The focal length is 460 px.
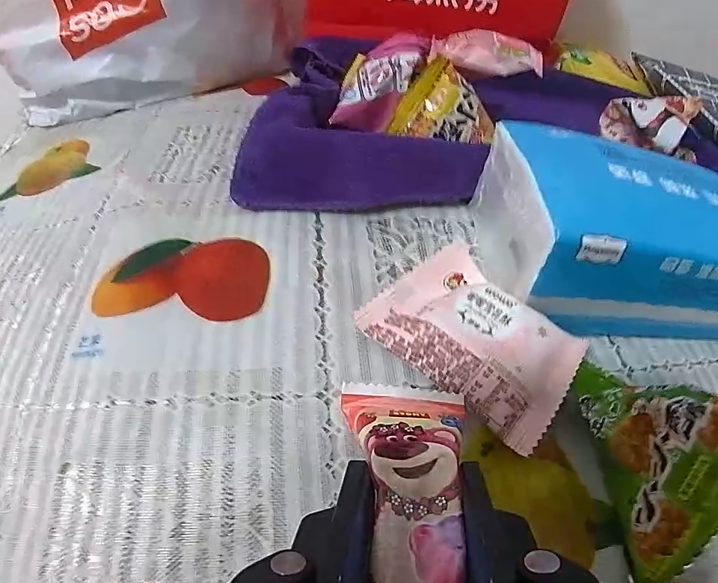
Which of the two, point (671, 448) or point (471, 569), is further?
point (671, 448)

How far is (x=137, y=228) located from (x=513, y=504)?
0.687 feet

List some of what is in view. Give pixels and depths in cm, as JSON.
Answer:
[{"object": "fruit-print tablecloth", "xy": [46, 363], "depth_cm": 15.6}, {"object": "green snack bag", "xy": [682, 468], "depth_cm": 9.6}, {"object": "pink packet", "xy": [473, 341], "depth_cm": 15.1}, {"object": "long pink bear snack stick", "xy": [409, 445], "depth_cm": 11.4}, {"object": "purple cloth", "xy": [345, 169], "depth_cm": 21.5}]

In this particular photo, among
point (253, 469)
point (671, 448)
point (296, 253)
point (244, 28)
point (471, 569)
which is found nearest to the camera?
point (471, 569)

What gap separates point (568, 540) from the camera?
0.377 ft

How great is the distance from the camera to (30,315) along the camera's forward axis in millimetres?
174

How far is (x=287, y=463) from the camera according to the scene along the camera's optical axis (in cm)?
13.5

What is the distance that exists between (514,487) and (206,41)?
36.6 cm

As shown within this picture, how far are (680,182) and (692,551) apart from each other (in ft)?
0.523

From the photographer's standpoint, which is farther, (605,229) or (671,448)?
(605,229)

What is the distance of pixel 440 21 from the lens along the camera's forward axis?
34.7 cm

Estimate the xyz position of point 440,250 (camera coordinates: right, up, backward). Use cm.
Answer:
(3.7, 1.9, -20.9)

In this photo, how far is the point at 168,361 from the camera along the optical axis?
160mm

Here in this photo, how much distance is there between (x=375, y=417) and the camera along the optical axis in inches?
5.04

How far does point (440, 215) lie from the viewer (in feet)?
0.752

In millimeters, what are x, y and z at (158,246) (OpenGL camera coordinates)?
(-96, 24, -206)

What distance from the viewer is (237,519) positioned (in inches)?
4.73

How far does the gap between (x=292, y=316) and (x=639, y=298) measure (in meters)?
0.138
